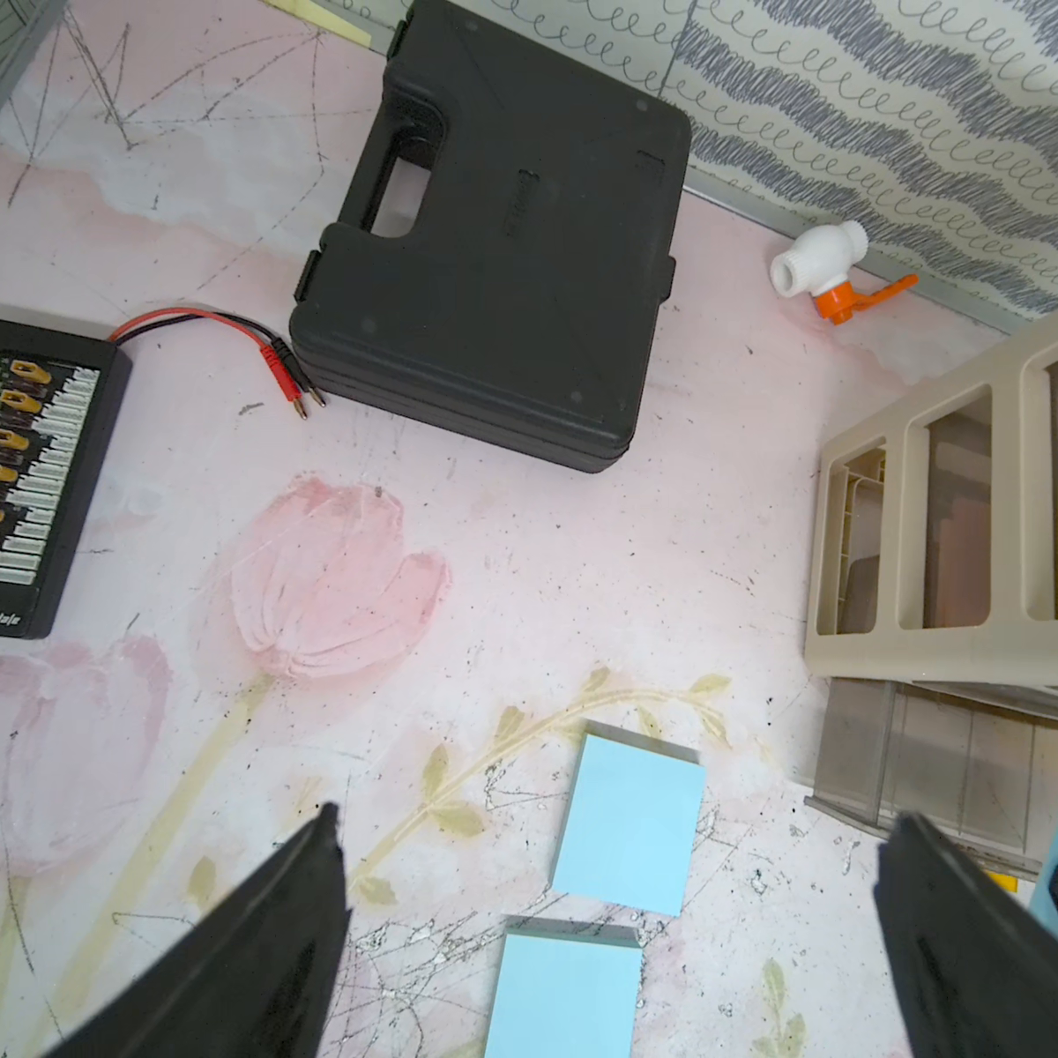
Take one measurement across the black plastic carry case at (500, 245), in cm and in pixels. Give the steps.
Physical size ≈ 18.8 cm
Edges: (349, 186), (659, 307)
Size in pixels = √((659 - 349)² + (307 - 186)²) = 333 px
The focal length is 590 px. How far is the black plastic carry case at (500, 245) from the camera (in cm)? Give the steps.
Distance = focal length · physical size / size in pixels = 590 · 18.8 / 333 = 33.3 cm
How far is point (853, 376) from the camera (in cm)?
46.5
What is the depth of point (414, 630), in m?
0.338
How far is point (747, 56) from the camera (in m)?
0.398
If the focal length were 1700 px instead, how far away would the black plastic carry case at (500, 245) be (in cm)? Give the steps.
Distance = focal length · physical size / size in pixels = 1700 · 18.8 / 333 = 96.0 cm
